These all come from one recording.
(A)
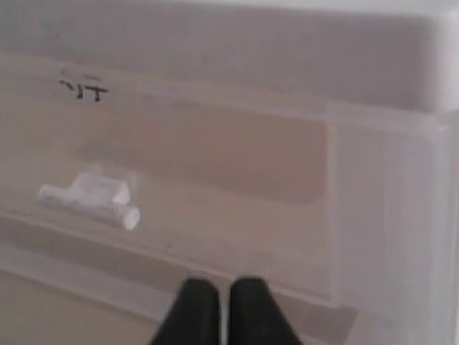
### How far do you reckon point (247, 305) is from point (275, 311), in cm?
0.4 centimetres

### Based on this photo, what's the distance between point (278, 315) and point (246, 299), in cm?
0.7 centimetres

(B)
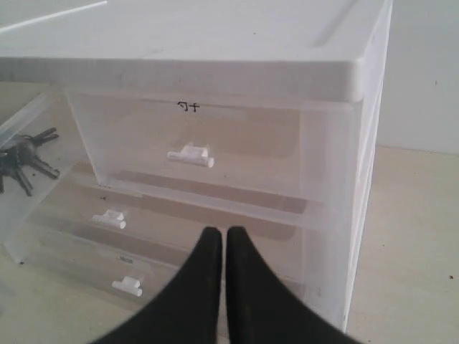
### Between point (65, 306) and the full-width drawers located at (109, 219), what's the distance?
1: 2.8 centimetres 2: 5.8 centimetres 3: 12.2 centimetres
3

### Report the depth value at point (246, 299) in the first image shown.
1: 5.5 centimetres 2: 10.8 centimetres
2

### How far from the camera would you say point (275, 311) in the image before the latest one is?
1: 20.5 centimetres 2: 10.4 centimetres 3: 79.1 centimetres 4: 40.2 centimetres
2

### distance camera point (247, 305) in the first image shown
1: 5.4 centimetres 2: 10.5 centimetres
2

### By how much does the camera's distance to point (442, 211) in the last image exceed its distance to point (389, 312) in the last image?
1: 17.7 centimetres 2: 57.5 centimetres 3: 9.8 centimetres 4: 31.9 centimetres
3

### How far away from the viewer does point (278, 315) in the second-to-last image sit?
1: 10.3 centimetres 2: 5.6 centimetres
1

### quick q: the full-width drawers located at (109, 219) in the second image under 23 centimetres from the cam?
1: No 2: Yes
1

